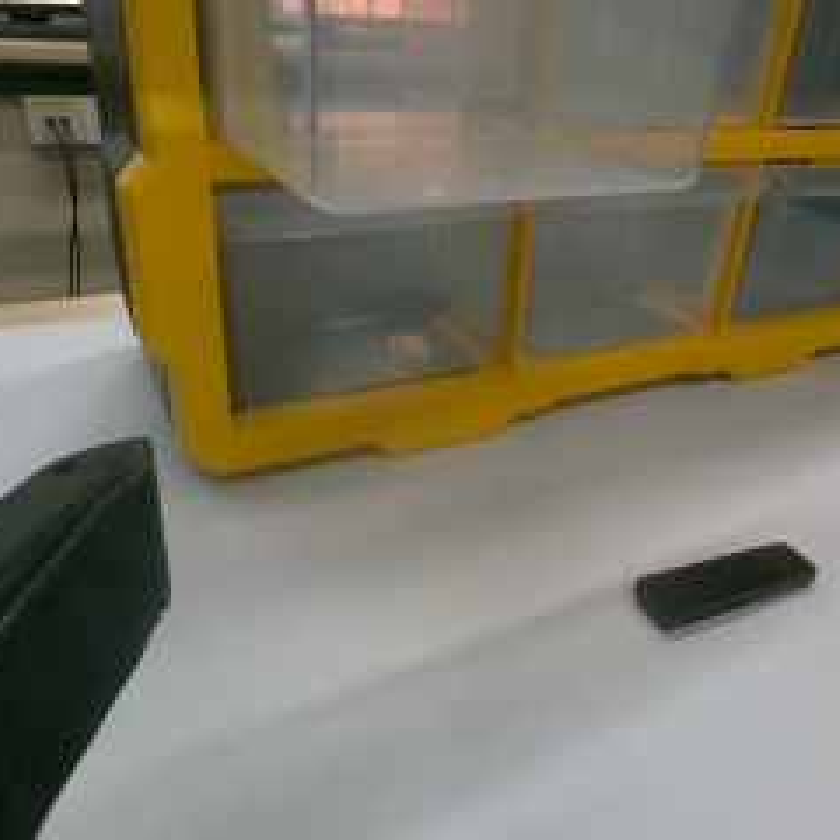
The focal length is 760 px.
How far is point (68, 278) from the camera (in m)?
1.375
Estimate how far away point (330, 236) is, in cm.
26.3
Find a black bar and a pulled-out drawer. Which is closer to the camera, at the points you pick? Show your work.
Black bar: at (722, 586), depth ≈ 23.8 cm
Pulled-out drawer: at (467, 106), depth ≈ 17.9 cm
Compare the depths: 17.9 < 23.8
Closer to the camera: pulled-out drawer
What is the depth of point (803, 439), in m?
0.340
